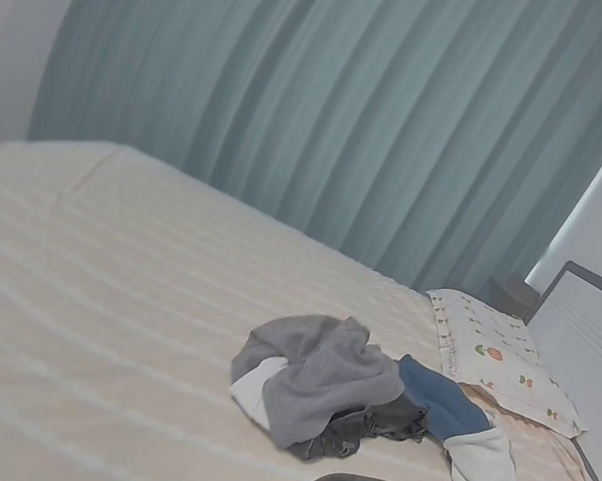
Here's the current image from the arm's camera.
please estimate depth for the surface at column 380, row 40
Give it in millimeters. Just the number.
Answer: 1460
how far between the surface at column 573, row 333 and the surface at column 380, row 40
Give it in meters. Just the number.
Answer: 1.494
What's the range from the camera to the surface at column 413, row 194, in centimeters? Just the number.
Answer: 150.6
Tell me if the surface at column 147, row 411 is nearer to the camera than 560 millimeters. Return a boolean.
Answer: true
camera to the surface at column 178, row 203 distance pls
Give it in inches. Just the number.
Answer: 43.8
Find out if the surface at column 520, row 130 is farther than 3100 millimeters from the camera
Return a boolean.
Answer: false
